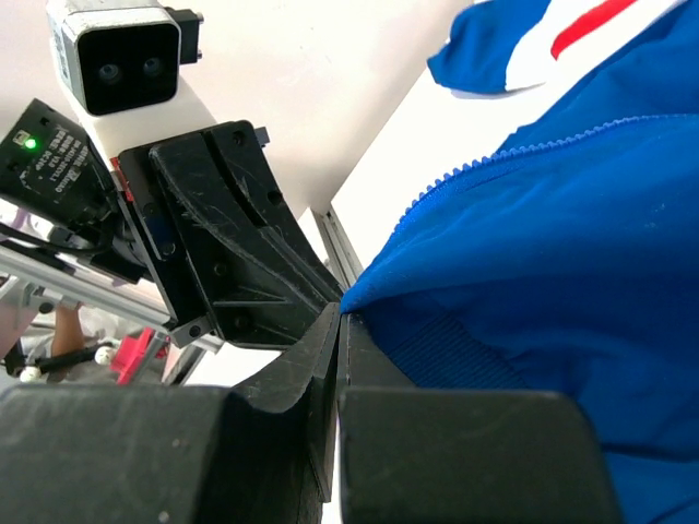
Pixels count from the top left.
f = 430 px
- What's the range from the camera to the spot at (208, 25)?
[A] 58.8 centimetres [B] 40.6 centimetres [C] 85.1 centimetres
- A
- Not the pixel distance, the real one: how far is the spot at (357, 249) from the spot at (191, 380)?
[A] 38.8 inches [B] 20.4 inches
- B
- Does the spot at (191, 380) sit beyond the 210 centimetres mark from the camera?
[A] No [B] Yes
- A
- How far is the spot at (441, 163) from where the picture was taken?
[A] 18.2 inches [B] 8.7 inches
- A
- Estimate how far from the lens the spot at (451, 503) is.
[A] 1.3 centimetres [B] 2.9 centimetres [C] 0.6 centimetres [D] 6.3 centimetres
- B
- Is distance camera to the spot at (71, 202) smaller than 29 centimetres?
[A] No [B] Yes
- B
